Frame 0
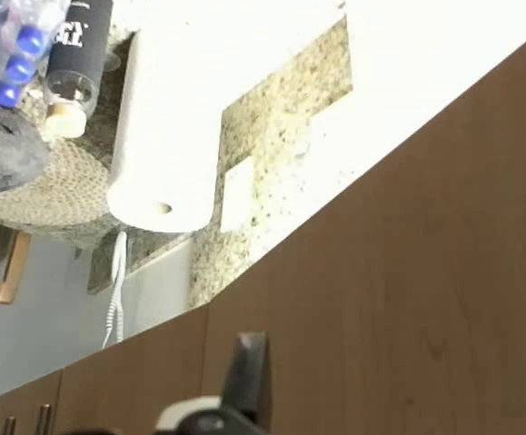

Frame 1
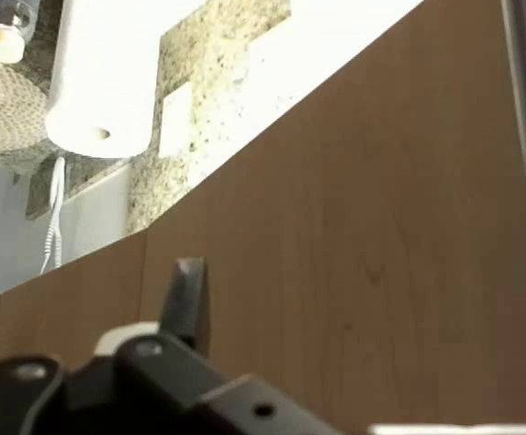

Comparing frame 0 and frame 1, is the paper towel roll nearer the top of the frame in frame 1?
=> yes
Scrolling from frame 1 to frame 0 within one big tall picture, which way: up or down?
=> up
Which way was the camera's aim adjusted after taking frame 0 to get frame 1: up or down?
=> down
